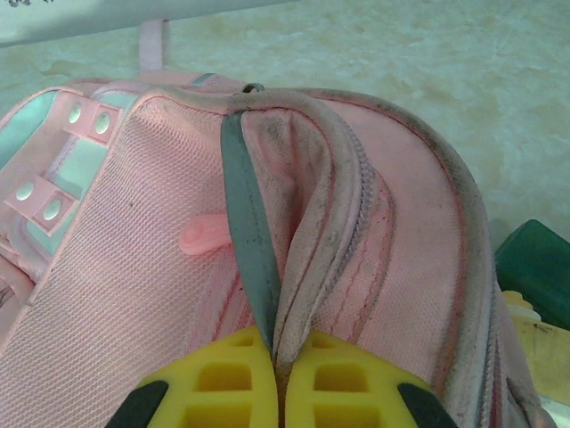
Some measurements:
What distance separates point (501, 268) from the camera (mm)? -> Approx. 277 millimeters
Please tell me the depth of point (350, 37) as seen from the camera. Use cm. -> Approx. 45.1 centimeters
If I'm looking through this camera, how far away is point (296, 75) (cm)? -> Approx. 41.0 centimeters
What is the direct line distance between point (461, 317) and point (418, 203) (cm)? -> Approx. 3.0 centimeters
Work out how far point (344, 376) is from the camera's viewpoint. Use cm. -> Approx. 7.2 centimeters
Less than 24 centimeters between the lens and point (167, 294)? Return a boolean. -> True
